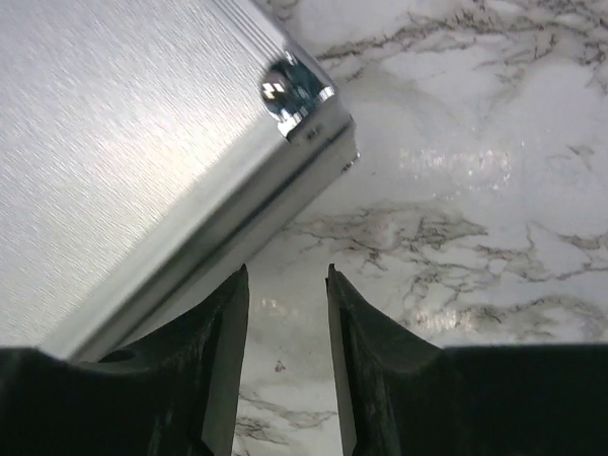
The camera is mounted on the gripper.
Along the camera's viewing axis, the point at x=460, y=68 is 228 millimetres out.
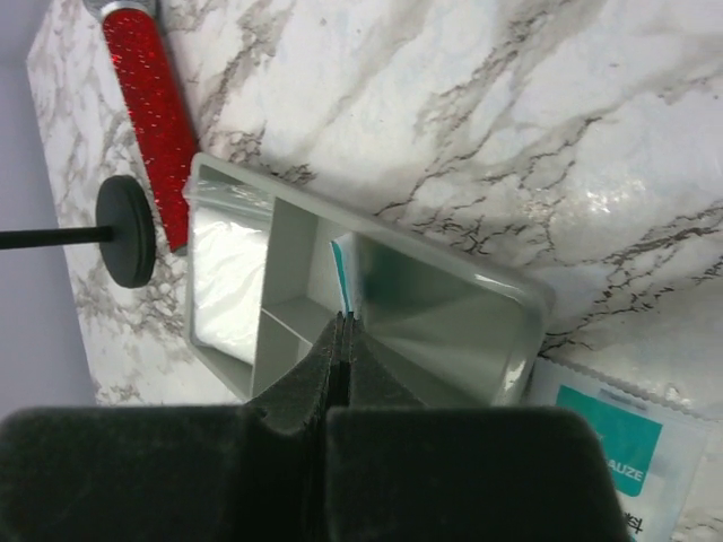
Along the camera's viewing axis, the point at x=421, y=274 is 215 millimetres out.
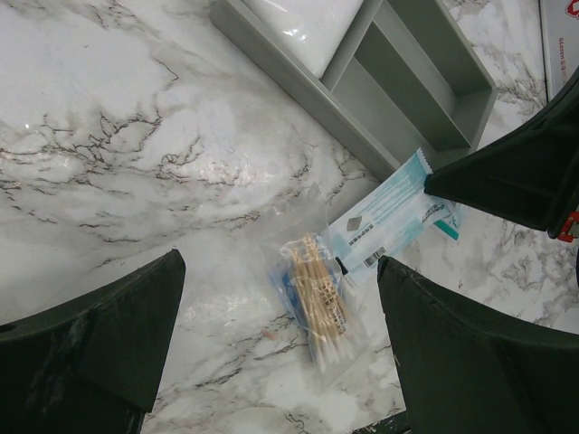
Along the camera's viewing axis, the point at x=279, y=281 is 241 millimetres out.
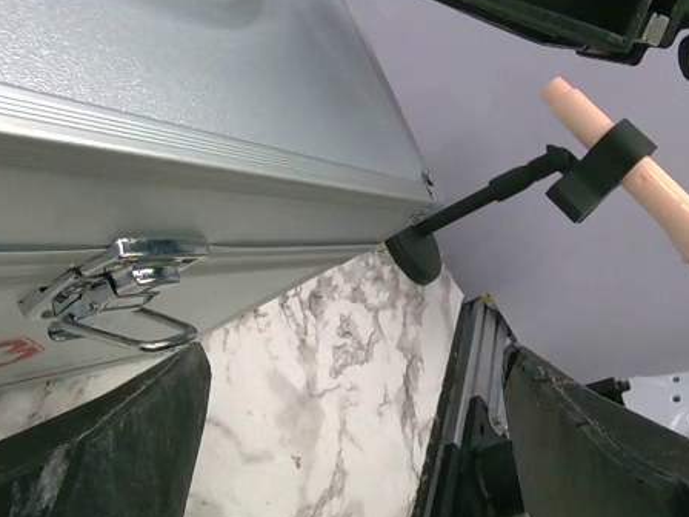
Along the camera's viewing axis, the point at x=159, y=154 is 107 millimetres out.
